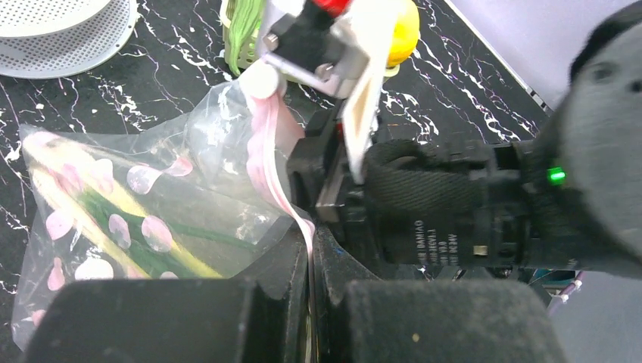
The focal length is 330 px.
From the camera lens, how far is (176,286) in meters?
0.034

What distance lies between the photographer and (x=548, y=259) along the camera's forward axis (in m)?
0.116

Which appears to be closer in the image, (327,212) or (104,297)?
(104,297)

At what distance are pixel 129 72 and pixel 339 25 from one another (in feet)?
1.179

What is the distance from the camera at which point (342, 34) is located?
101 millimetres

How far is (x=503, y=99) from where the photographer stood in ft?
1.813

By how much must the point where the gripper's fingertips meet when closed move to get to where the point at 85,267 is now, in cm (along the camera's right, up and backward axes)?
(-20.5, -5.7, -14.4)

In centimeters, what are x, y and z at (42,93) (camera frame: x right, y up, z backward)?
(-28.6, 9.6, -33.8)

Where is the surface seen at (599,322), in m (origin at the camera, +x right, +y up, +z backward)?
(0.428, -0.207, -0.486)

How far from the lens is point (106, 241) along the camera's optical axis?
29.5 cm

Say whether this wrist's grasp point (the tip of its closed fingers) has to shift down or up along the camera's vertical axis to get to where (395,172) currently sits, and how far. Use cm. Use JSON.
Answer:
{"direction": "up", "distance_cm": 2.3}

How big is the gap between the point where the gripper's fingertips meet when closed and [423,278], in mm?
315

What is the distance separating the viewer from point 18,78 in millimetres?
335

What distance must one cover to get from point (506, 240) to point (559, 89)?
642mm

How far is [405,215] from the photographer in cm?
13.1

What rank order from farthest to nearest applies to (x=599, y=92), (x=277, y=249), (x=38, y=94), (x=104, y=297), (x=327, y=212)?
1. (x=38, y=94)
2. (x=327, y=212)
3. (x=277, y=249)
4. (x=599, y=92)
5. (x=104, y=297)

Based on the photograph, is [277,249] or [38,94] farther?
[38,94]

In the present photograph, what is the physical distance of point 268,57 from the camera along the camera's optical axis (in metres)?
0.110

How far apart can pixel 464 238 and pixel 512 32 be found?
2.009 ft

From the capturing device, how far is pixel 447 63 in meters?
0.534

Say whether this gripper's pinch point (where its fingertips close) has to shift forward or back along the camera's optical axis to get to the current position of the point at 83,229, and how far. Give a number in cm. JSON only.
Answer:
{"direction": "forward", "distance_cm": 14.5}

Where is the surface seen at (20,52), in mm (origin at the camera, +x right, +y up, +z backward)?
(-309, 139, -339)

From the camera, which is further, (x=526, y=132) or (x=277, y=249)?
(x=526, y=132)

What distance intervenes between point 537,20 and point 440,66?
19.5 cm

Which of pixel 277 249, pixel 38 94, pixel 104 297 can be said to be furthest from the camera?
pixel 38 94

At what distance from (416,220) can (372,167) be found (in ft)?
0.090
